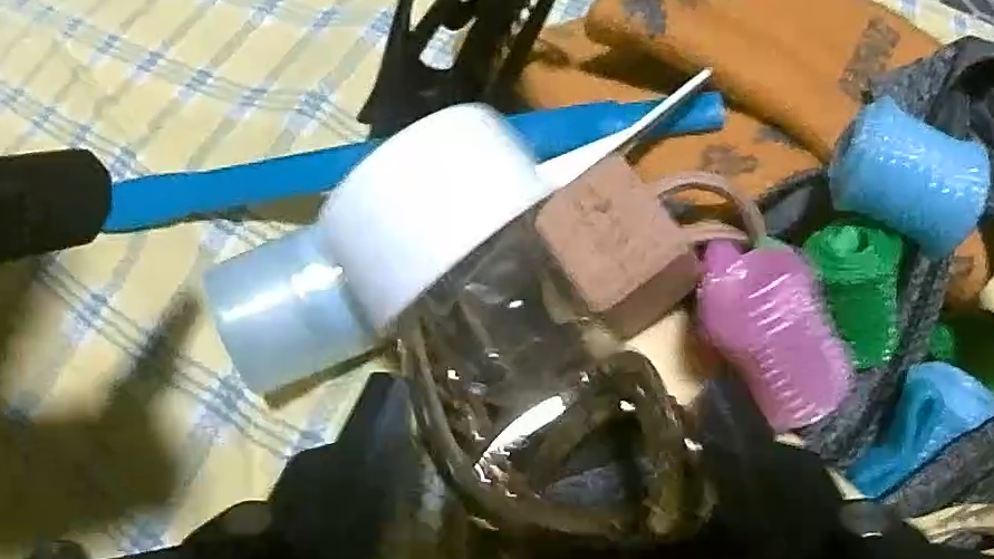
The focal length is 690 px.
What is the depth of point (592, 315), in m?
0.114
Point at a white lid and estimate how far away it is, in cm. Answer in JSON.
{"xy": [455, 176], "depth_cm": 11.6}
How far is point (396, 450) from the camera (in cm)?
9.4
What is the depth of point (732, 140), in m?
0.151
